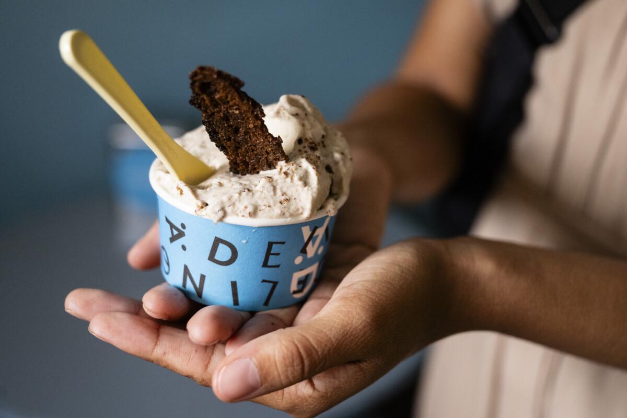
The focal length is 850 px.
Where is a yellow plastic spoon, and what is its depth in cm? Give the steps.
Pixel: (129, 105)
Opposite edges: (62, 35), (199, 182)
Span in pixels = √((199 - 62)² + (182 - 35)²) = 201 px
Actual span ≈ 7.9 cm
Distance = focal length · actual span / span in pixels = 850 · 7.9 / 201 = 33.4 cm
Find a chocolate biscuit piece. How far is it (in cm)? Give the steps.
Pixel: (234, 122)
Opposite edges: (198, 68), (268, 169)
Span in pixels = √((268 - 198)² + (169 - 68)²) = 123 px
Actual span ≈ 5.3 cm
Distance = focal length · actual span / span in pixels = 850 · 5.3 / 123 = 36.6 cm
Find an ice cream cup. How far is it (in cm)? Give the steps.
Pixel: (242, 257)
Opposite edges: (161, 247), (321, 264)
Span in pixels = √((321 - 161)² + (264 - 247)²) = 161 px
Actual span ≈ 7.0 cm
Distance = focal length · actual span / span in pixels = 850 · 7.0 / 161 = 37.0 cm
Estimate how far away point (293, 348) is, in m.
0.311
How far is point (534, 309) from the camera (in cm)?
38.7
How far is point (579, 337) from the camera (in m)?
0.390
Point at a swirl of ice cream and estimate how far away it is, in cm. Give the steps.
Pixel: (274, 187)
Opposite edges: (161, 196), (349, 154)
Span in pixels = √((349 - 161)² + (196 - 154)²) = 193 px
Actual span ≈ 8.3 cm
Distance = focal length · actual span / span in pixels = 850 · 8.3 / 193 = 36.6 cm
